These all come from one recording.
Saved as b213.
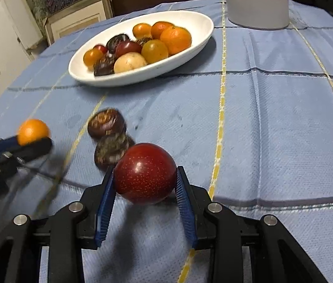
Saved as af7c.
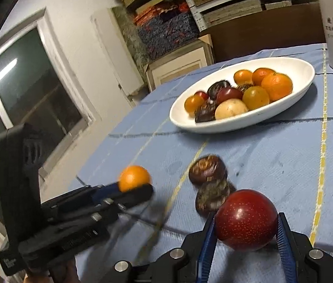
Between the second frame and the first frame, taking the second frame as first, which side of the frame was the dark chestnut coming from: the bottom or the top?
The bottom.

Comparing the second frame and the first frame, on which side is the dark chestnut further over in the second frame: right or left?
Right.

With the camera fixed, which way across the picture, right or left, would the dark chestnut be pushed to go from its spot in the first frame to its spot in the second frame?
Right.

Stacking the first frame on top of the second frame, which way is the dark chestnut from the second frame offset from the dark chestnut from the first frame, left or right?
Right.

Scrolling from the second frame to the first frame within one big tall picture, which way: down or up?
Down.

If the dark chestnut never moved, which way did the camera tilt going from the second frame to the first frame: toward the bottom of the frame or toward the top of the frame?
Toward the bottom of the frame.

